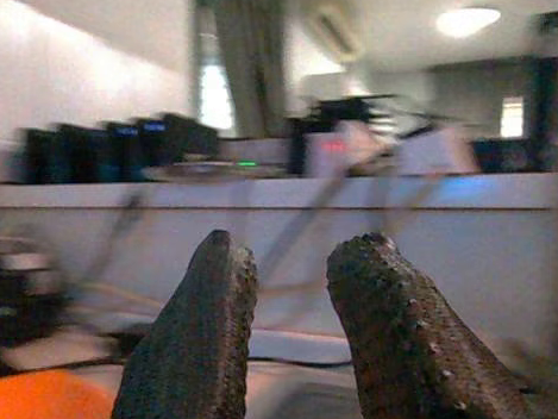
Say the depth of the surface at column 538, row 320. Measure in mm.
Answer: 474 millimeters.
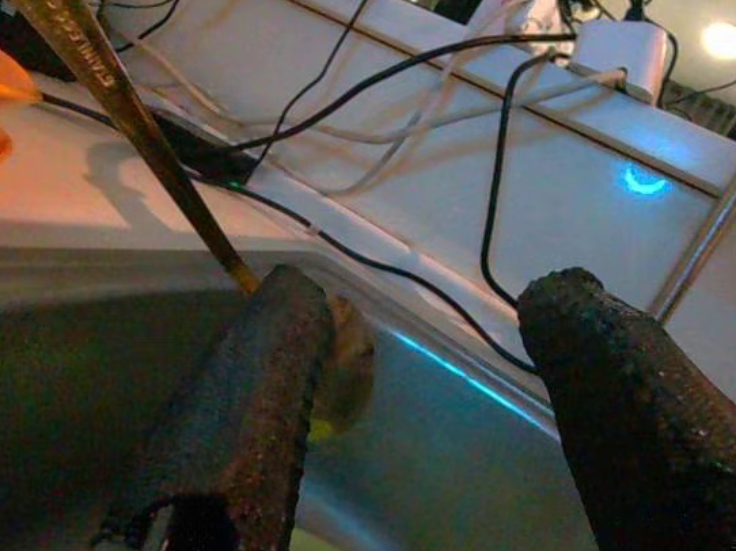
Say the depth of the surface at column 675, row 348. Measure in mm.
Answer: 73 millimeters.
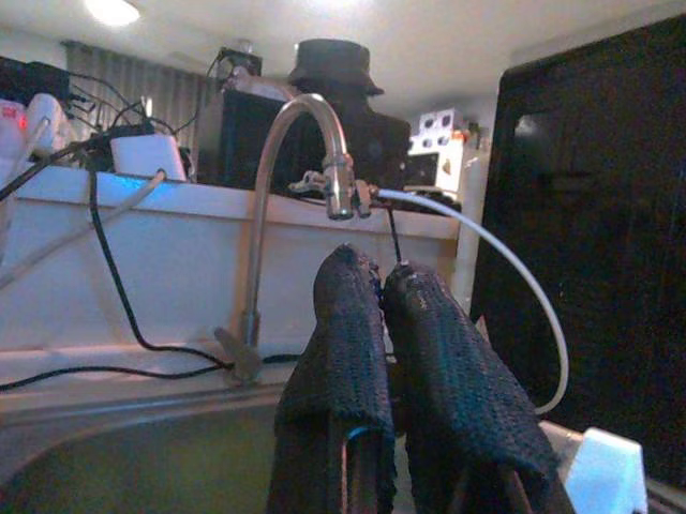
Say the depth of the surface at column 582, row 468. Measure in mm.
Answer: 120 millimeters.
